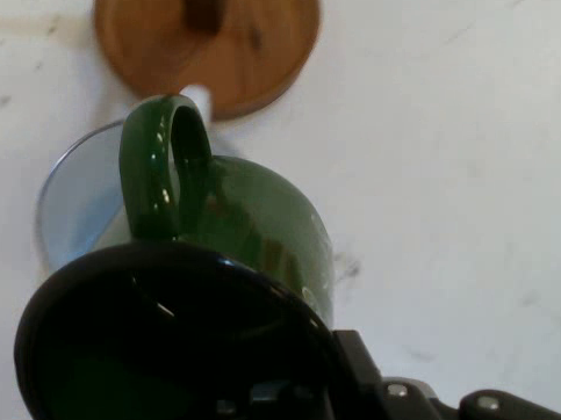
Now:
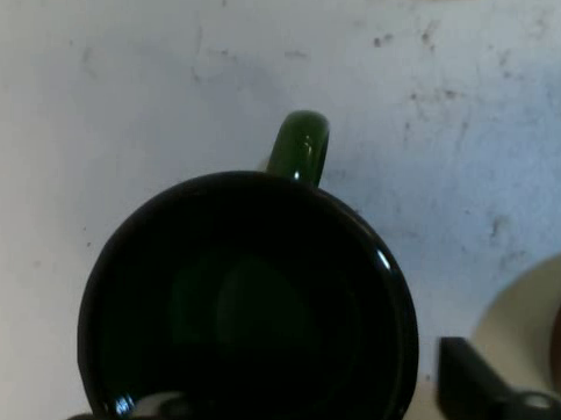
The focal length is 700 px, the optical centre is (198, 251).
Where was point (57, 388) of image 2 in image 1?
out of view
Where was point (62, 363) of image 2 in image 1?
out of view
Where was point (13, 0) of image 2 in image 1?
out of view
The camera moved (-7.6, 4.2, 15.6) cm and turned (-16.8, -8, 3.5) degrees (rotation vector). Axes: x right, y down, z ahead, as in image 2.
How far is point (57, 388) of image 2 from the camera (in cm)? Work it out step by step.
In image 1: out of view, so can't triangulate
Depth ~ 27.8 cm
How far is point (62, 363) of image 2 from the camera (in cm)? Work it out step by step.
In image 1: out of view, so can't triangulate
Depth ~ 27.8 cm
